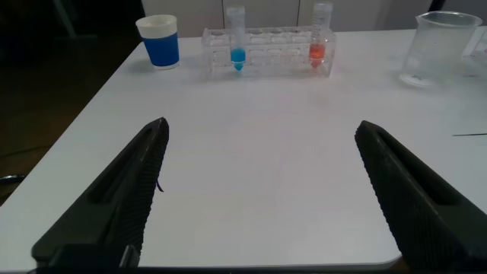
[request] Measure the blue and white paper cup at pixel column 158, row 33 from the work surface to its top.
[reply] 9.0 cm
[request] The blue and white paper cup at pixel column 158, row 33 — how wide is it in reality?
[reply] 6.2 cm
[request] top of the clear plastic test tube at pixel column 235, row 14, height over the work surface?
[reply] 11.8 cm
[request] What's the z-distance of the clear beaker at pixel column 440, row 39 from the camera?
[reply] 37.5 cm
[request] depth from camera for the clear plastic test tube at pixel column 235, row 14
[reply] 40.9 cm
